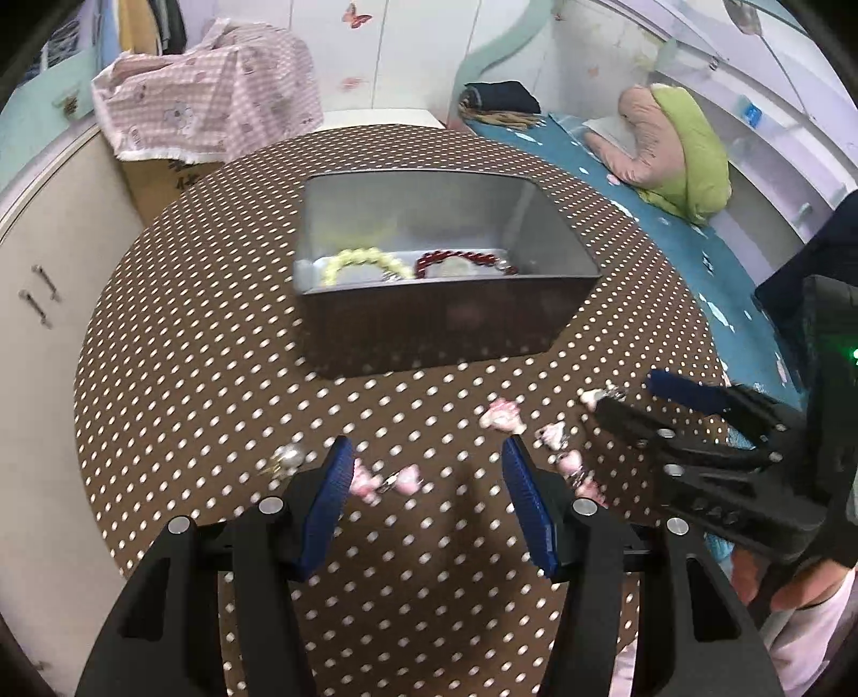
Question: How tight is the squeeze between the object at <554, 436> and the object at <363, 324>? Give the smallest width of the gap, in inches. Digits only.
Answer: 2

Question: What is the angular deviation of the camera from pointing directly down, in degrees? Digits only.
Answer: 34

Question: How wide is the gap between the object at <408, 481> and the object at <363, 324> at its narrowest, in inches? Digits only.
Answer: 2

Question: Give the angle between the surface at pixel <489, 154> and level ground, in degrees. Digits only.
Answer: 0

